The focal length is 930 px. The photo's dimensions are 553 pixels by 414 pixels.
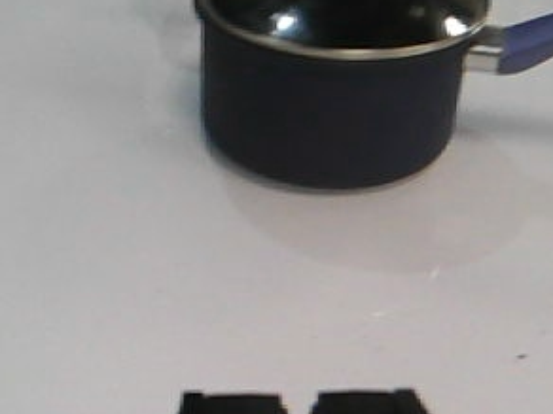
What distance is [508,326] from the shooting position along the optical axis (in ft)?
1.479

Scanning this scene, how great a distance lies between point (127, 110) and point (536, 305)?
11.51 inches

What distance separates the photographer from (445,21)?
0.517m

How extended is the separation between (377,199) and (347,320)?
109 mm

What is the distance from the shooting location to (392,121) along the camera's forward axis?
1.693 feet

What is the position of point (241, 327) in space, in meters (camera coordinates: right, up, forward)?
(-0.017, -0.057, 0.440)

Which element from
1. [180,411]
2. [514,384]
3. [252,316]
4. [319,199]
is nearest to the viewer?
[180,411]

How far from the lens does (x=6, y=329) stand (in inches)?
16.97

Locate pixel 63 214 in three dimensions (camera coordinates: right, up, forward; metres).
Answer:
(-0.116, -0.004, 0.510)

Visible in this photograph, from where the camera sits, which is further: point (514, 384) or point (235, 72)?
point (235, 72)

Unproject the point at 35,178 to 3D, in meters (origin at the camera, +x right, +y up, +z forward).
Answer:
(-0.139, 0.016, 0.537)

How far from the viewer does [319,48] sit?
48.8cm

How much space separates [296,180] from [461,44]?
4.68 inches

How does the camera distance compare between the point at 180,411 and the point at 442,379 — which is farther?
the point at 442,379

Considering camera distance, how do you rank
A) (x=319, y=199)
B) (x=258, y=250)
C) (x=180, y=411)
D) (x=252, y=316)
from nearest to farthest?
(x=180, y=411), (x=252, y=316), (x=258, y=250), (x=319, y=199)

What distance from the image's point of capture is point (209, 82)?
549 mm

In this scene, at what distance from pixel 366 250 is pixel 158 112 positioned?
190mm

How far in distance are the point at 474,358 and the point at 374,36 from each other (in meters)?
0.179

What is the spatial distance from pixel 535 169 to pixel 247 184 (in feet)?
0.589

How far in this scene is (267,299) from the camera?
0.458m

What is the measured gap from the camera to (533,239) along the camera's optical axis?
0.512 meters

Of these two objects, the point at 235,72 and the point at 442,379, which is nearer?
the point at 442,379

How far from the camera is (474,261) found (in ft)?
1.618
